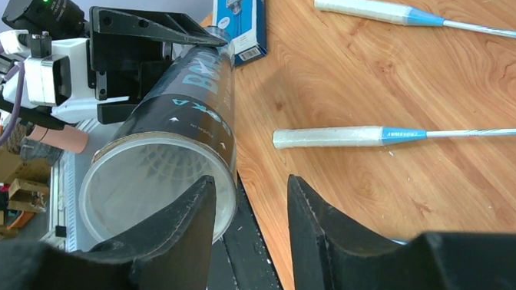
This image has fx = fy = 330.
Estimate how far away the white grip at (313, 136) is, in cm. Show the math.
Actual size ≈ 15.5 cm
Edges: (272, 138), (381, 135)
Size in pixels = sqrt((381 - 272)^2 + (138 - 135)^2) = 109 px
Distance from the camera = focal length * actual size / size in pixels = 330 * 15.5 / 109 = 46.9 cm
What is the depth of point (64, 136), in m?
0.851
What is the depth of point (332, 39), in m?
0.521
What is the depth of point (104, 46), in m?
0.320
